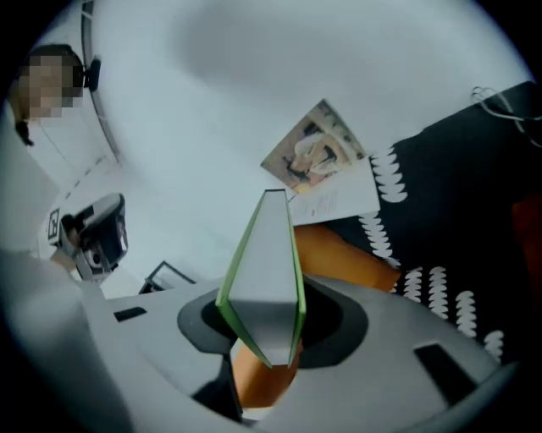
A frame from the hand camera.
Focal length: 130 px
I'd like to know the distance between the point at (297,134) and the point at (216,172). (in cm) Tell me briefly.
The point at (297,134) and the point at (216,172) sit about 38.4 centimetres from each other.
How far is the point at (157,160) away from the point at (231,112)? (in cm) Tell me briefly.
As the crow flies, the point at (157,160) to the point at (231,112) is 78.3 centimetres.
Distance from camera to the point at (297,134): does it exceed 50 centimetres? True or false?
False
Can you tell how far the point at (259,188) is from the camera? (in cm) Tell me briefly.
Seen from the camera, the point at (259,188) lies at a depth of 45.8 centimetres.
